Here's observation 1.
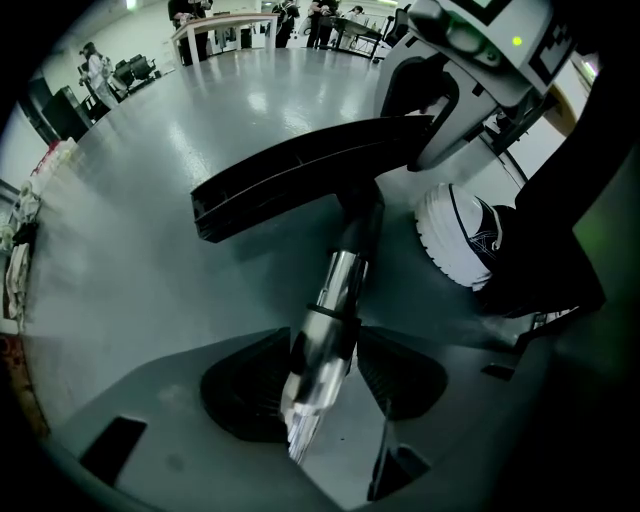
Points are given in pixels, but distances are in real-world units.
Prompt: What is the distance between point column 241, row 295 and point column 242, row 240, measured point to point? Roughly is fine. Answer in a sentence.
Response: The Euclidean distance from point column 241, row 295 to point column 242, row 240 measures 6cm.

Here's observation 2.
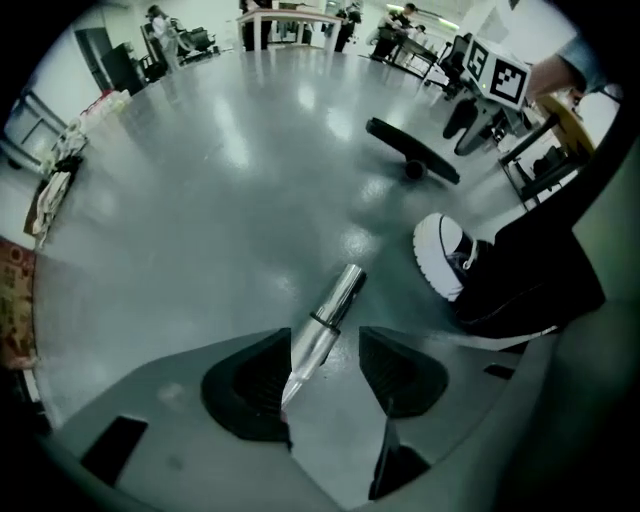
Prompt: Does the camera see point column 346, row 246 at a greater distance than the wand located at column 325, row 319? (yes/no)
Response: Yes

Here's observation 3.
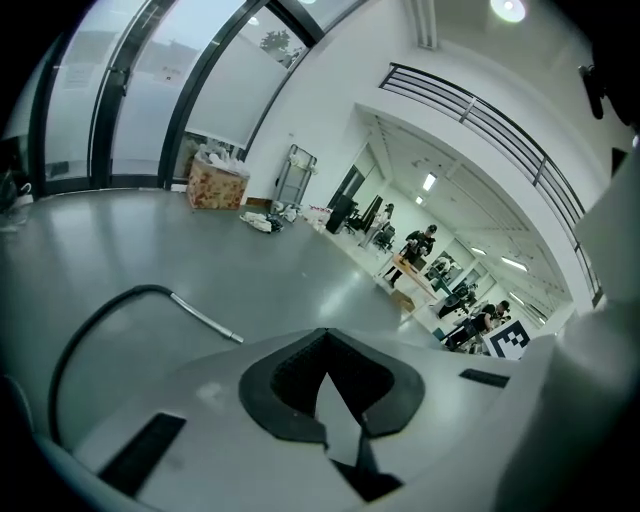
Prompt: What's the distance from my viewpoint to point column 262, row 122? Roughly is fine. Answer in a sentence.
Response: Seen from the camera, point column 262, row 122 lies at a depth of 153cm.

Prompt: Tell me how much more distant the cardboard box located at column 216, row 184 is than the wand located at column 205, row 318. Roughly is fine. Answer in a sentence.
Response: The distance from the camera to the cardboard box located at column 216, row 184 exceeds that to the wand located at column 205, row 318 by 67cm.

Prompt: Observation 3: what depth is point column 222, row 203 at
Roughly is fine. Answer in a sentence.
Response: The image puts point column 222, row 203 at a depth of 157cm.

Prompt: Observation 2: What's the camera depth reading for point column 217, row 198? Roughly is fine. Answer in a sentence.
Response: In camera coordinates, point column 217, row 198 has a depth of 20cm.

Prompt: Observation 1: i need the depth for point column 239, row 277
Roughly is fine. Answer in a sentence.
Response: The distance from the camera to point column 239, row 277 is 14cm.

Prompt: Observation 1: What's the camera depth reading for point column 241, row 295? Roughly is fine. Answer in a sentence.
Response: The estimated depth of point column 241, row 295 from the camera is 13cm.

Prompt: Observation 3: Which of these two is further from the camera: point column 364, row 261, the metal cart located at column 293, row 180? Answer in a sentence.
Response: Depth comparison of point column 364, row 261 and the metal cart located at column 293, row 180: the farther is point column 364, row 261.

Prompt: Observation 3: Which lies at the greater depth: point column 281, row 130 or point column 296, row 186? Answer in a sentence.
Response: Of point column 281, row 130 and point column 296, row 186, the one farther from the camera is point column 296, row 186.

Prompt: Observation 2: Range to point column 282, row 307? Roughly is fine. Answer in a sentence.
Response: From the lens, point column 282, row 307 is about 17cm away.

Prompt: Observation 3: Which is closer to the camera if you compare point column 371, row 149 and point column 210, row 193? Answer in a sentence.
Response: The nearer to the camera, of point column 371, row 149 and point column 210, row 193, is point column 210, row 193.

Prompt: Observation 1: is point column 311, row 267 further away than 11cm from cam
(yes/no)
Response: Yes

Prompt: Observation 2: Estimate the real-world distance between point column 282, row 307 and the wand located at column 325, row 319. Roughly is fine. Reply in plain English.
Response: Straight-line distance, point column 282, row 307 to the wand located at column 325, row 319: 5cm.

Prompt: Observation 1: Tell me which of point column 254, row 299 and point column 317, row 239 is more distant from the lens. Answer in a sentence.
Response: Between point column 254, row 299 and point column 317, row 239, the object deeper in the scene is point column 317, row 239.

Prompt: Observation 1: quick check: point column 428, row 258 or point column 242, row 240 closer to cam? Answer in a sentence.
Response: Out of point column 428, row 258 and point column 242, row 240, closest to the camera is point column 242, row 240.

